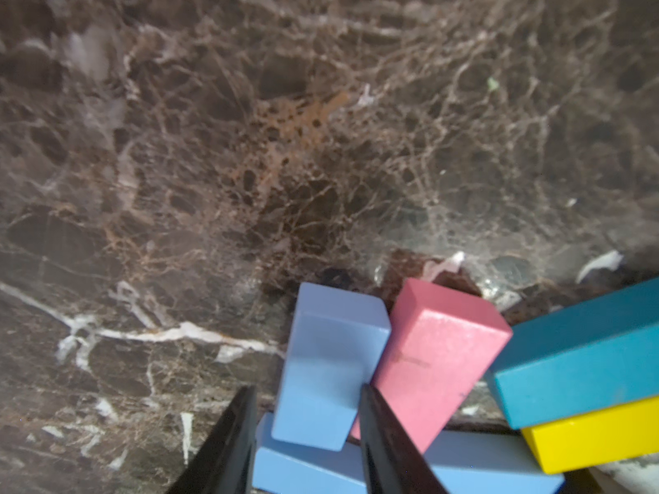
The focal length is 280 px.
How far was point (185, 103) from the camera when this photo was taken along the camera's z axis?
7.0 cm

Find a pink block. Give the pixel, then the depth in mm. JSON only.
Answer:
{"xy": [439, 355], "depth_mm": 88}

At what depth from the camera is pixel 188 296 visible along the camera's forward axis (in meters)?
0.10

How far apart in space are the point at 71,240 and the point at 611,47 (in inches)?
6.15

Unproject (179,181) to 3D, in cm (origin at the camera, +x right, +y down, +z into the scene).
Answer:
(-4.5, -1.8, 7.8)

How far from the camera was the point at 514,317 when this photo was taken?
0.10 metres

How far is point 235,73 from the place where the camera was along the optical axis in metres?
0.07

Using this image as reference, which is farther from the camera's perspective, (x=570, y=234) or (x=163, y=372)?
(x=163, y=372)

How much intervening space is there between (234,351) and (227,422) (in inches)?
1.42

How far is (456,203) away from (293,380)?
7.3cm

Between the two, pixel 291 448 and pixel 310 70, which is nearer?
pixel 310 70

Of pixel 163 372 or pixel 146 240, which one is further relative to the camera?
pixel 163 372

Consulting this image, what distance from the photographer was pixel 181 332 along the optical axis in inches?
4.04

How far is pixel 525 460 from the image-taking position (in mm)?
119

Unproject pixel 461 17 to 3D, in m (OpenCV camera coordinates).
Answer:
(0.029, -0.048, 0.064)

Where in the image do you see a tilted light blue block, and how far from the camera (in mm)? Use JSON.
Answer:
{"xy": [327, 364], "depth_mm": 89}

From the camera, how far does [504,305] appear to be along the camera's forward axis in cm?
9.9

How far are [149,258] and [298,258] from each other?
0.166 ft

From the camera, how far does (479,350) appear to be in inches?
3.41
